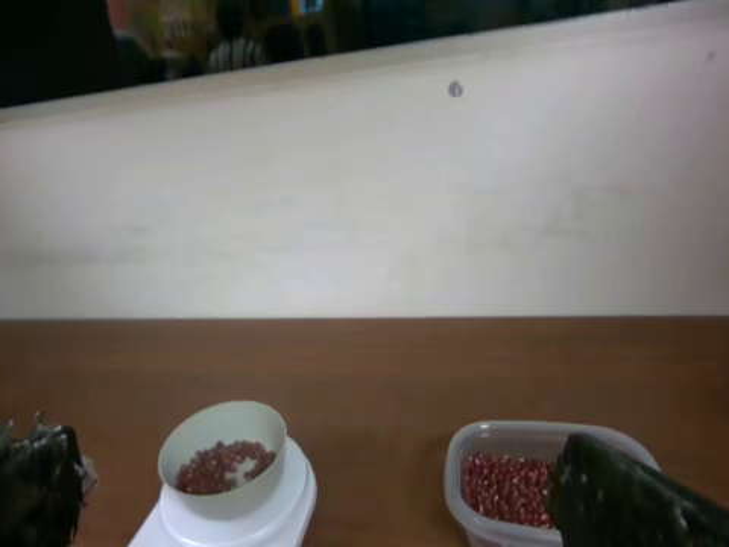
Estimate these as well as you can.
What is the full left/right, up/down, forward/back move of the jaws toward the scale near 272,526? (Unit: cm)
left 4.6 centimetres, down 30.7 centimetres and forward 22.5 centimetres
In order to align with the white bowl near 239,420, should the arm translate left or right?
left
From the fingertips, how far forward (along the gripper axis) is the white bowl near 239,420? (Unit: cm)
32.7 centimetres
